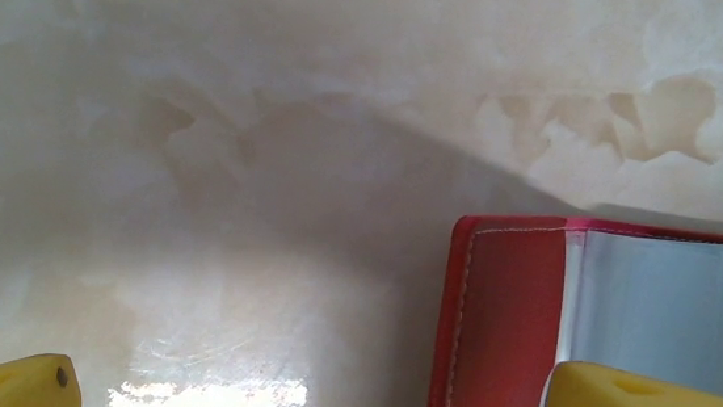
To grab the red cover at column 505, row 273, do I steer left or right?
right
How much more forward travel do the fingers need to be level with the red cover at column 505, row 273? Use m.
0.056 m
